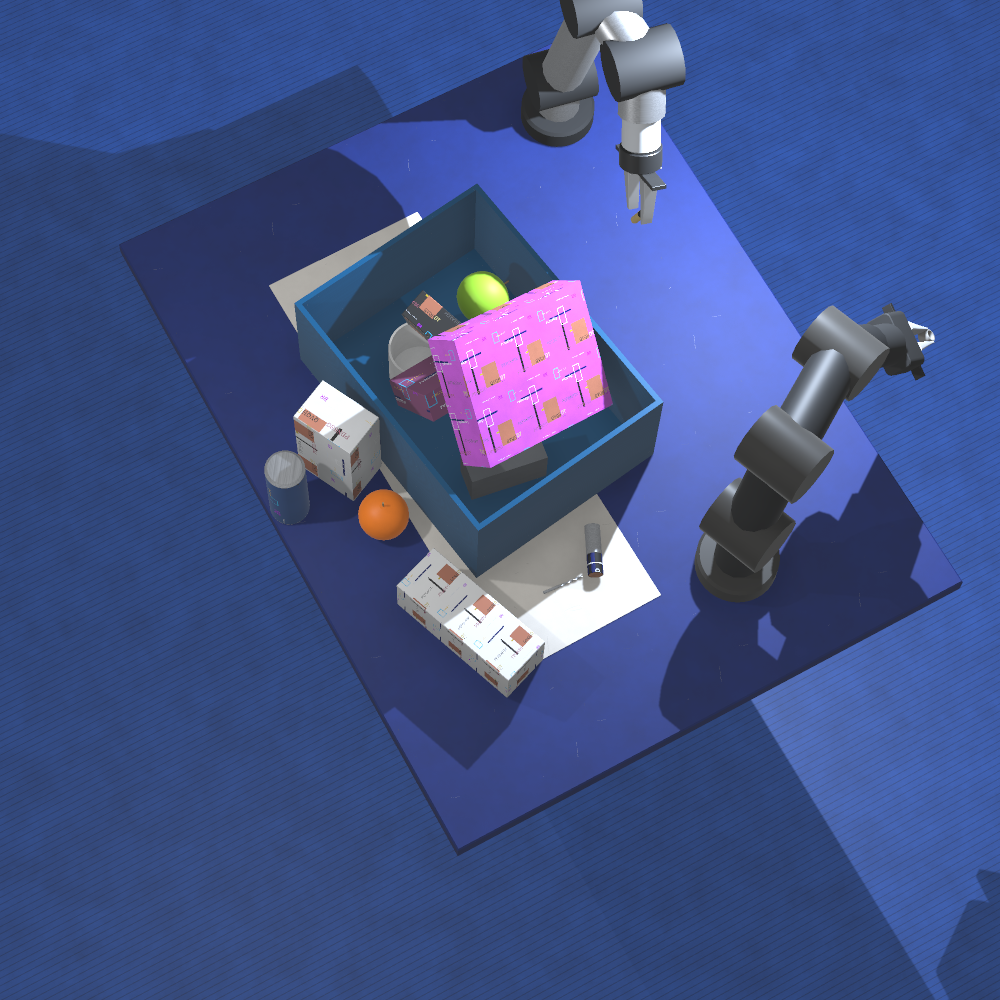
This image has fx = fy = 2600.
- I'd like the distance from the camera to the can at (287,487). Reply in plain English.
- The depth is 3.35 meters.
- I'd like the distance from the camera to the battery at (593,550). Reply in plain English.
- The depth is 3.44 meters.
- I'd like the distance from the camera to the box at (470,622). Reply in plain English.
- The depth is 3.35 meters.
- I'd like the distance from the camera to the point at (353,202). Reply in plain English.
- The depth is 3.66 meters.
- I'd like the distance from the camera to the point at (653,399). Reply in plain English.
- The depth is 3.37 meters.
